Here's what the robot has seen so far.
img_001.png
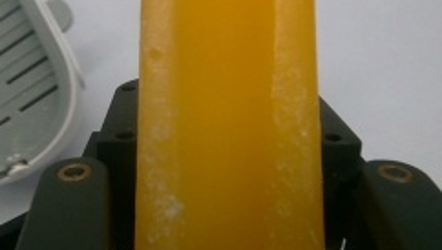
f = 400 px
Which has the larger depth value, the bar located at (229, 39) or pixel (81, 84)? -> pixel (81, 84)
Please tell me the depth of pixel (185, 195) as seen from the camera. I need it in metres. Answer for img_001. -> 0.071
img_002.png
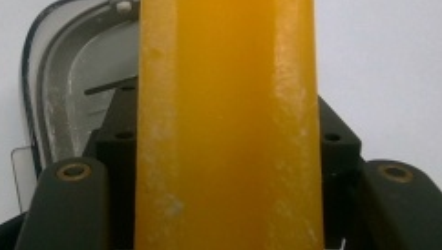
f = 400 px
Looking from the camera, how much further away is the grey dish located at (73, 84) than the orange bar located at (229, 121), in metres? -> 0.080
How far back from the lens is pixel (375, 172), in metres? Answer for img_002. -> 0.079
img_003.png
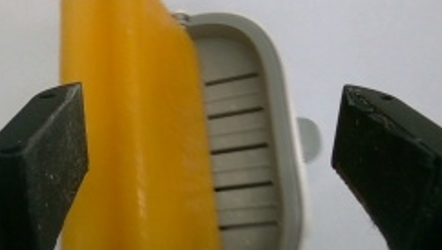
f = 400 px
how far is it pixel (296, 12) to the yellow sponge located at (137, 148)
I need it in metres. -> 0.165
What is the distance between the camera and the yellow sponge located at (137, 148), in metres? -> 0.128
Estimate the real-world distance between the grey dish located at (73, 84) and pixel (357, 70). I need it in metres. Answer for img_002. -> 0.140
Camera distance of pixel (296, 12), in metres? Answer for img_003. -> 0.252
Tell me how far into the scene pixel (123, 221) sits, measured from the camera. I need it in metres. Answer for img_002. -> 0.085
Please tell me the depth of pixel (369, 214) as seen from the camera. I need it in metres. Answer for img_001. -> 0.074
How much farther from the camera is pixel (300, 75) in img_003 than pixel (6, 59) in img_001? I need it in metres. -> 0.047
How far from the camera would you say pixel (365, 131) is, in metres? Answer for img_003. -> 0.096
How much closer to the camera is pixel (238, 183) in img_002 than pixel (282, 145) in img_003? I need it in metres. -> 0.103
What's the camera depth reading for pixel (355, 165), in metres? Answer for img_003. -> 0.102
